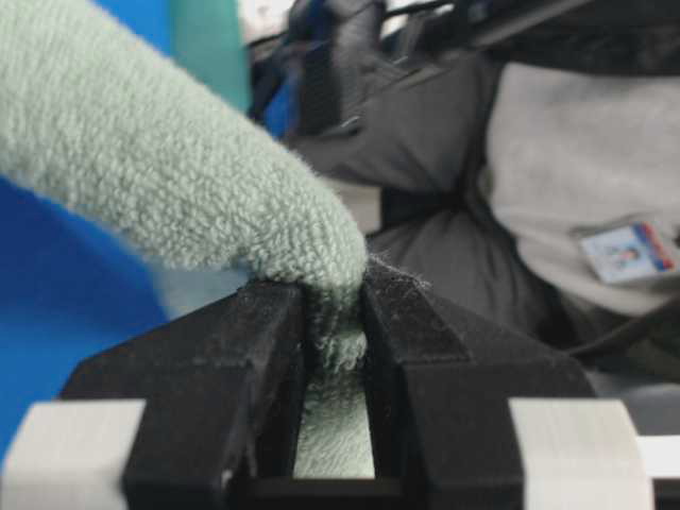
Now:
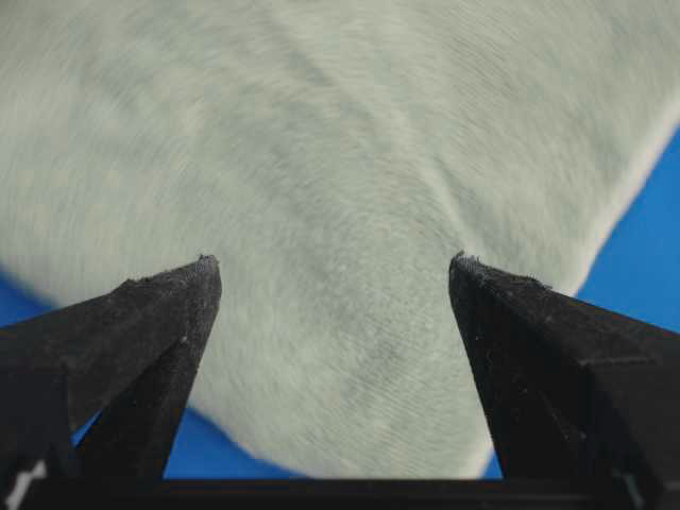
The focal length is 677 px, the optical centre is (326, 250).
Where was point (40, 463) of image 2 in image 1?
on the gripper
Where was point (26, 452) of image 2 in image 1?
on the gripper
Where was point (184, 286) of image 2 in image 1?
on the gripper
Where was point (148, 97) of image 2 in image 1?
out of view
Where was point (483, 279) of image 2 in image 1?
on the gripper
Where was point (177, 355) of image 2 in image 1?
on the gripper
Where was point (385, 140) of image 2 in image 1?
out of view
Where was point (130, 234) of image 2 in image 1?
out of view
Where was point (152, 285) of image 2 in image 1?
on the gripper
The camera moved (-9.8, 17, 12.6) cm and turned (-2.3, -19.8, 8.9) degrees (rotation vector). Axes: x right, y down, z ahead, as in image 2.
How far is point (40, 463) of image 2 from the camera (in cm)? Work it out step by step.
Match in image 1: it moves with the camera, so can't triangulate
Depth: about 8.9 cm
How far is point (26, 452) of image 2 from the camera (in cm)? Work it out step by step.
Match in image 1: it moves with the camera, so can't triangulate
Depth: about 9.0 cm
